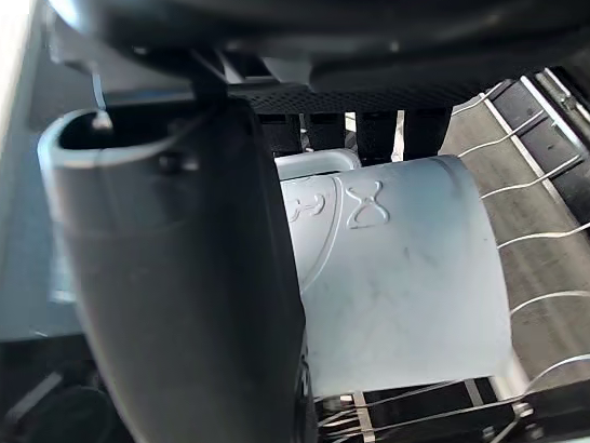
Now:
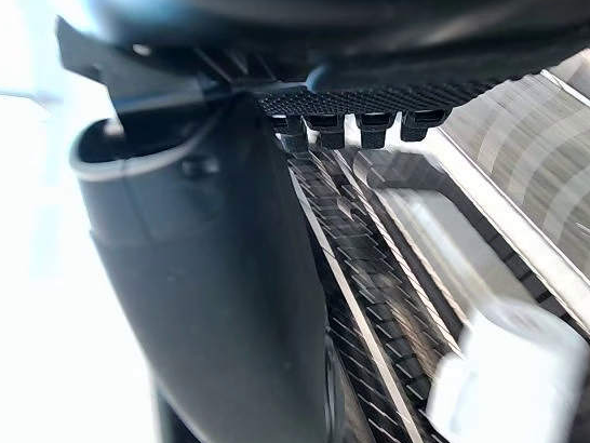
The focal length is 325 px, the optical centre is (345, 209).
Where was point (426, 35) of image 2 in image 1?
on the gripper
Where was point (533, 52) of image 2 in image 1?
on the gripper
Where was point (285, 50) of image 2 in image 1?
on the gripper
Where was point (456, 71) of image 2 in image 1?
on the gripper
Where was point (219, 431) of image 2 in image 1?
on the gripper
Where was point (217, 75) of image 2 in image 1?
on the gripper
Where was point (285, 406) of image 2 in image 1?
on the gripper
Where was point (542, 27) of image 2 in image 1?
on the gripper
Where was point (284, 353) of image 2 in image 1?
on the gripper
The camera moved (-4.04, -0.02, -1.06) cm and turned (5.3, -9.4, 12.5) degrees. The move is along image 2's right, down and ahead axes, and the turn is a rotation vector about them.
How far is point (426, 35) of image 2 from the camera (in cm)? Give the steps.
In image 1: it moves with the camera, so can't triangulate
Depth ~ 4.6 cm
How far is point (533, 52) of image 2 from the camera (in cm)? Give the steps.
In image 1: it moves with the camera, so can't triangulate
Depth ~ 5.1 cm
